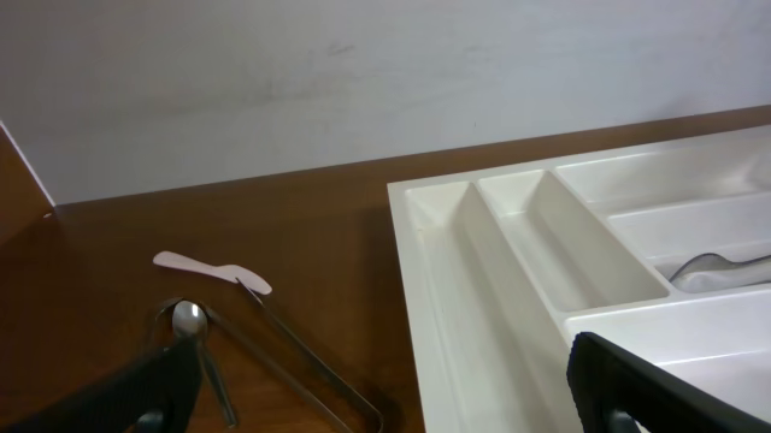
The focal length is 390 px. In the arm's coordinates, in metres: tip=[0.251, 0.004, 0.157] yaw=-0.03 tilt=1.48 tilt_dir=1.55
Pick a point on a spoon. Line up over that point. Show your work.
Spoon: at (188, 316)
Going straight down, the gripper lands: below the image
Gap right in the image ≈ -0.196 m
Gap up in the image ≈ 0.184 m
Image right, in the arm's axes = (cos(yaw), sin(yaw)) = (cos(-0.03), sin(-0.03)) = (1.000, -0.030)
Image up, in the arm's axes = (-sin(yaw), cos(yaw)) = (0.030, 1.000)
Move = gap right * image right + gap up * image up = -0.196 * (1.000, -0.030) + 0.184 * (0.030, 1.000) = (-0.190, 0.190) m
New position = tip + move = (0.251, 0.004) + (-0.190, 0.190) = (0.061, 0.194) m
Distance to move = sqrt((-0.190)^2 + 0.190^2) = 0.269 m
Lined up before the move (within 0.02 m)? 0.269 >= 0.02, so no
